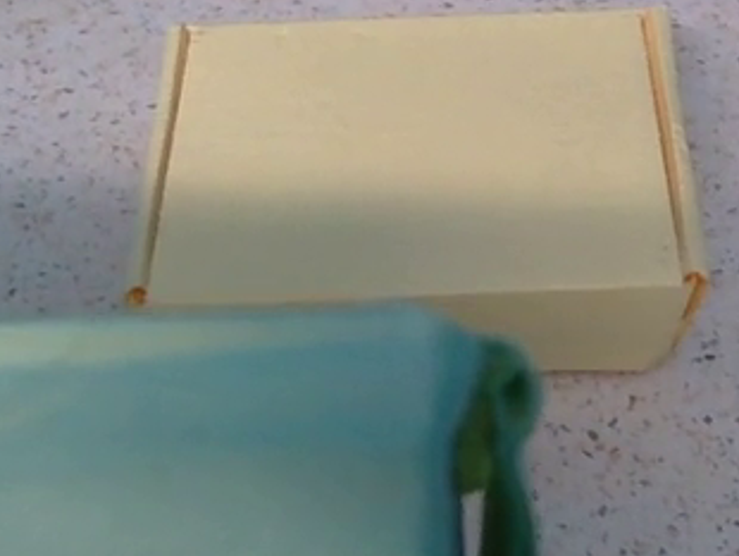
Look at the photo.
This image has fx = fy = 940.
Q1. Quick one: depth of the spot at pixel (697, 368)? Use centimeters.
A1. ~26.6 cm

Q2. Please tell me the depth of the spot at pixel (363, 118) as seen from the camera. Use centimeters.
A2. ~27.4 cm

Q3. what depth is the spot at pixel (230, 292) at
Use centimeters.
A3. ~24.7 cm

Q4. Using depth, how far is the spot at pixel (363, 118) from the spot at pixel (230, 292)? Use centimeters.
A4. ~6.6 cm

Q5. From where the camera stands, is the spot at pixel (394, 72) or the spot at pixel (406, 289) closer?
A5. the spot at pixel (406, 289)

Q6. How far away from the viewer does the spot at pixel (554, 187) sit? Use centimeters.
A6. ~25.3 cm

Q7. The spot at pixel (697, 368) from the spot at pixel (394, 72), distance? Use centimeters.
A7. ~12.5 cm

